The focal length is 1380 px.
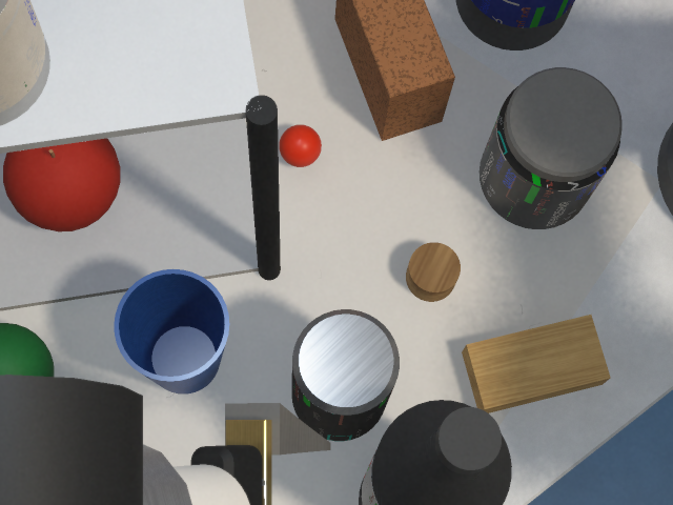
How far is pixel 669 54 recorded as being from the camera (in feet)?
3.40

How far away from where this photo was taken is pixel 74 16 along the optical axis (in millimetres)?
697

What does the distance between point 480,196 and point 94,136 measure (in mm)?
390

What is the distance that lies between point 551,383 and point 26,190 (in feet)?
1.23

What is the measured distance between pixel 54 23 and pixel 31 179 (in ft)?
0.77

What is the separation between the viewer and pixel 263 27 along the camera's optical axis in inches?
40.59

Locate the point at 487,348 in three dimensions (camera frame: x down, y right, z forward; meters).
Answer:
(0.066, 0.104, 0.943)

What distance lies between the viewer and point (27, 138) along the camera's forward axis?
67.8 centimetres

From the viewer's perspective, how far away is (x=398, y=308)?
38.41 inches

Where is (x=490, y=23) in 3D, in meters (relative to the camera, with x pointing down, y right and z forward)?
(-0.167, 0.113, 1.003)

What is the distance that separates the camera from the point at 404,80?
0.93m

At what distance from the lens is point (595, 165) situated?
887 mm

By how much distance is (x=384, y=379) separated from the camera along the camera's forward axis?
0.84 meters

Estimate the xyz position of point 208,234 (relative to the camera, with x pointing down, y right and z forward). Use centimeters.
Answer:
(-1.3, -9.1, 97.8)

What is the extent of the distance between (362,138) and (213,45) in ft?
1.07

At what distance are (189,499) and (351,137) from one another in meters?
0.49

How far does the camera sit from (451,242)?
0.99 metres

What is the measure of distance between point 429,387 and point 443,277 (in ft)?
0.26
